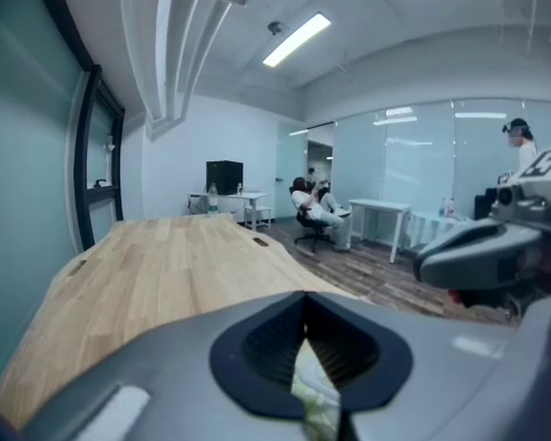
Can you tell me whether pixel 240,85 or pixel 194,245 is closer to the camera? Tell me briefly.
It's pixel 194,245.

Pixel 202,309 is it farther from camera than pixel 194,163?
No.

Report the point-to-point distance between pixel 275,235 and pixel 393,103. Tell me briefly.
Roughly 3.26 m.

